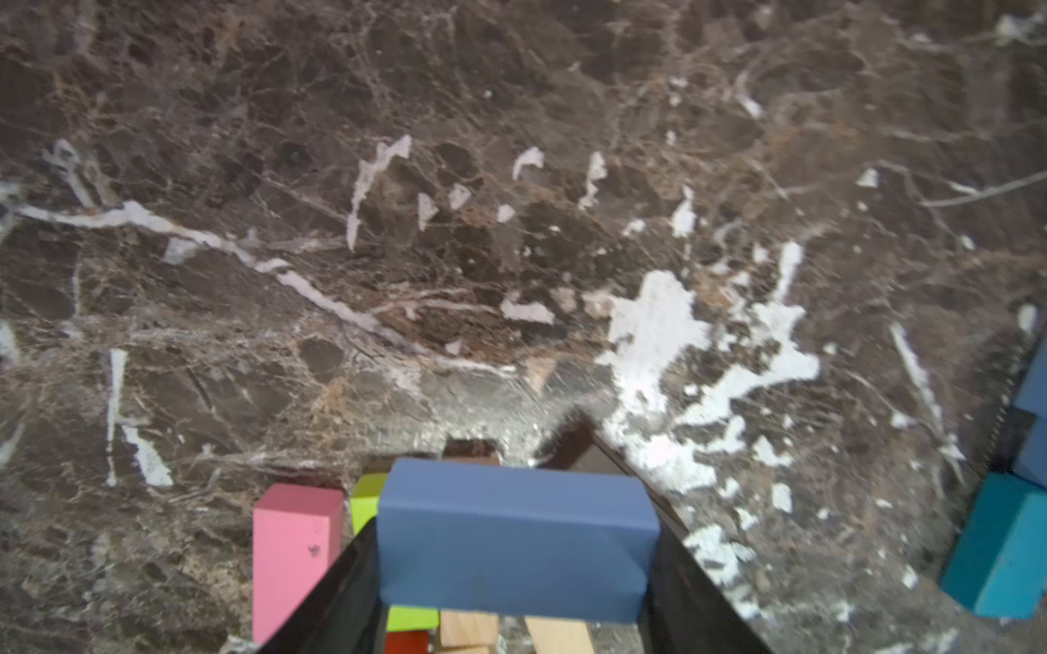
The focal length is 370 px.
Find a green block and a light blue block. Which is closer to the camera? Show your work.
Green block: pixel (409, 618), depth ≈ 15.0 cm
Light blue block: pixel (510, 541), depth ≈ 8.0 cm
Comparison: 8.0 < 15.0
Closer: light blue block
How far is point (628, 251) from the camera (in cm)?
13.9
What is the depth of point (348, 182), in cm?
13.0
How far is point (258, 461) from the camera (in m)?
0.149
